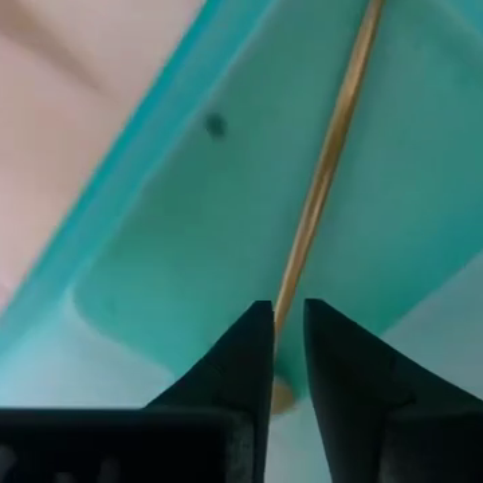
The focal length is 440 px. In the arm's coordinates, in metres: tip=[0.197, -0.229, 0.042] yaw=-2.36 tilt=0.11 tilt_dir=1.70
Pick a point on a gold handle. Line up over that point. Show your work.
Gold handle: at (324, 175)
Spot straight below the gripper: (290, 237)
Error right in the picture: about 0.011 m
Error up in the picture: about 0.023 m
Picture right, in the arm's axes = (cos(yaw), sin(yaw)) = (cos(-2.36), sin(-2.36)) = (-0.710, -0.704)
Picture up, in the arm's axes = (-sin(yaw), cos(yaw)) = (0.704, -0.710)
Move = error right * picture right + error up * picture up = 0.011 * (-0.710, -0.704) + 0.023 * (0.704, -0.710) = (0.008, -0.024) m
Target = tip + move = (0.197, -0.229) + (0.008, -0.024) = (0.205, -0.253) m
Distance to move = sqrt(0.008^2 + (-0.024)^2) = 0.025 m
Lined up already (within 0.02 m)? 0.025 >= 0.02, so no
